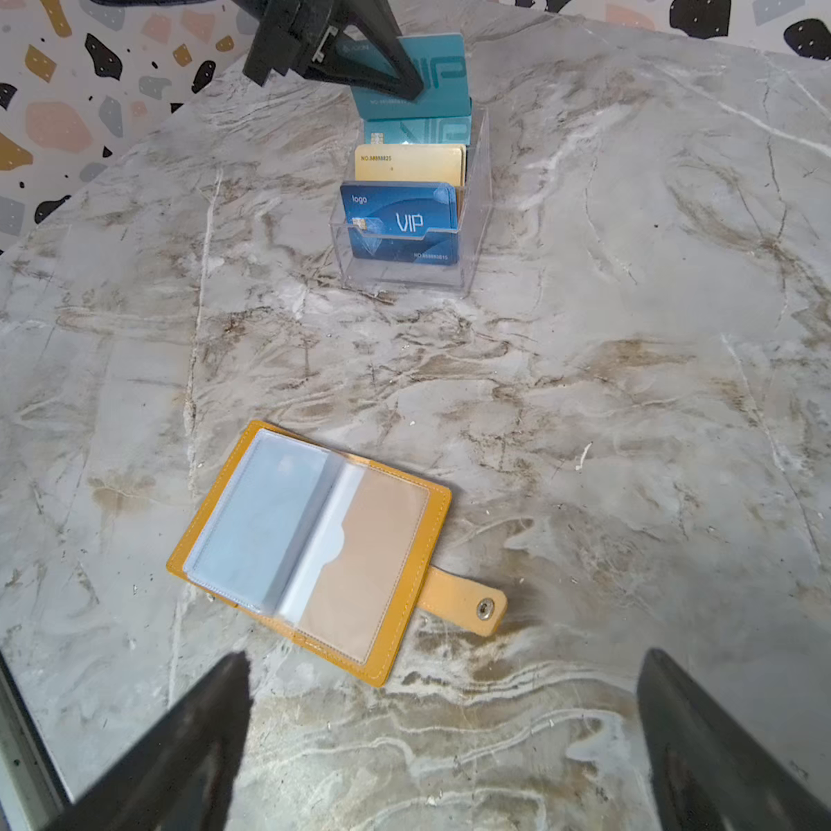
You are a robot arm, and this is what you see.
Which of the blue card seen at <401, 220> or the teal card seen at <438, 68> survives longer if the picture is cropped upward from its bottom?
the teal card
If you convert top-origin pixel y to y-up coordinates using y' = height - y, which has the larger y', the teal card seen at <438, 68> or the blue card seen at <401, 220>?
the teal card
